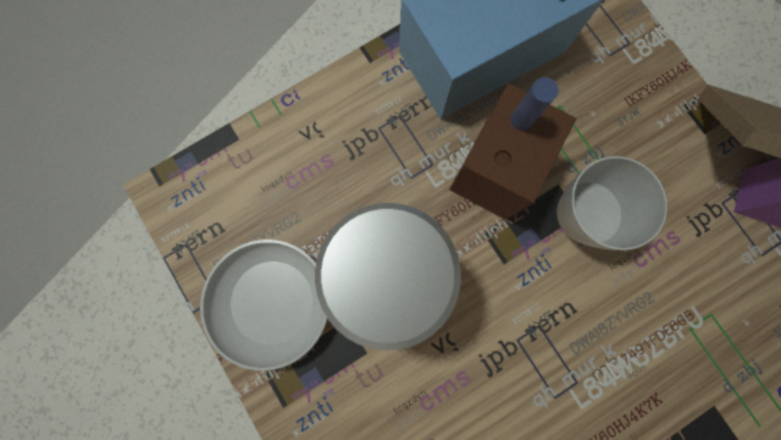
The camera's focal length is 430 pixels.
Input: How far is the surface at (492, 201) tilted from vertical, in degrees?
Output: 0
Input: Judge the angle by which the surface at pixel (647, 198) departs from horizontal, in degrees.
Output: 82
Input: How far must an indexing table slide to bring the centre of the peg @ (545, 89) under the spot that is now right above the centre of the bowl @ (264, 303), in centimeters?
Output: 20.5
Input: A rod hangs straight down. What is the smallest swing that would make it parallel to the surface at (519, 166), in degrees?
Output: 90
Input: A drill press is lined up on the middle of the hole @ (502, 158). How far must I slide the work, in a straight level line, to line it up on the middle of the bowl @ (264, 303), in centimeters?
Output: 18.1
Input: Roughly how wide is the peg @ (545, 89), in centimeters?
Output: 1.4
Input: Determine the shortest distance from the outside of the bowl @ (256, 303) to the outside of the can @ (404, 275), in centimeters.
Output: 0.6
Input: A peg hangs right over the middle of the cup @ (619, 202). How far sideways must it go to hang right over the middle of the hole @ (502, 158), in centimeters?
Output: 8.5
